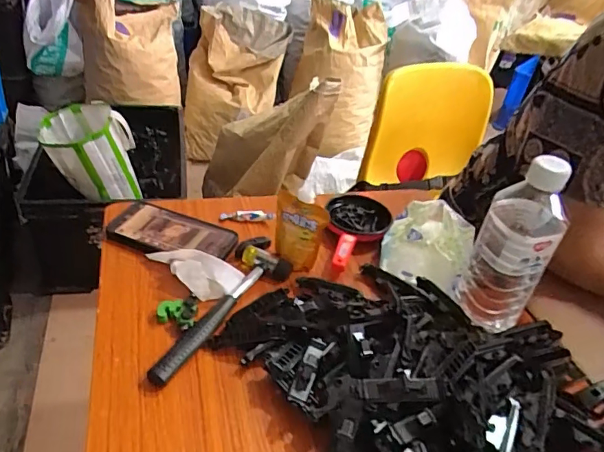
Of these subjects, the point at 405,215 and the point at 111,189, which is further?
the point at 111,189

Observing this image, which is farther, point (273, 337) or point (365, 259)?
point (365, 259)

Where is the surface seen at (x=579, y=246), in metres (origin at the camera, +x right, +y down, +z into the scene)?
(0.336, 0.025, 0.627)

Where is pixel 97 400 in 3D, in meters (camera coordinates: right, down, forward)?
(-0.188, 0.160, 0.429)

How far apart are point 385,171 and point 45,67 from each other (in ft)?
5.999

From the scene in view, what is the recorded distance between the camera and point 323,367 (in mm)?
465

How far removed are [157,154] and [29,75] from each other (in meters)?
0.930

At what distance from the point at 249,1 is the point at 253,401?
6.573 feet

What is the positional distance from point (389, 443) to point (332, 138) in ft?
5.861

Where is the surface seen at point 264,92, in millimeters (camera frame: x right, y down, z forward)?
(-167, -573, 2091)

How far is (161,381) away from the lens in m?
0.447

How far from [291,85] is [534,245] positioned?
6.713ft

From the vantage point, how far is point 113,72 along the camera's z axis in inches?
72.11

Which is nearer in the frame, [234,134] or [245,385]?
[245,385]

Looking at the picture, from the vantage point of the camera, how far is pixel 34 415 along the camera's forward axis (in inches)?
42.49

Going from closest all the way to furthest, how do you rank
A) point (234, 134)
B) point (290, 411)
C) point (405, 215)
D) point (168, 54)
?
point (290, 411) → point (405, 215) → point (234, 134) → point (168, 54)

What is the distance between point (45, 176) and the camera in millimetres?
1302

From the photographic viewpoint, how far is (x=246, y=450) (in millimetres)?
417

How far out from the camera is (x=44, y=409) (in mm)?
1093

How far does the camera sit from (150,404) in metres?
0.439

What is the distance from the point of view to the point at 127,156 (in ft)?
4.279

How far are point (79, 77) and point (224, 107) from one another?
72.8 cm

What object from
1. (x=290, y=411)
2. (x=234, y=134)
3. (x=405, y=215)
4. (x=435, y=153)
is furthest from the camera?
(x=234, y=134)
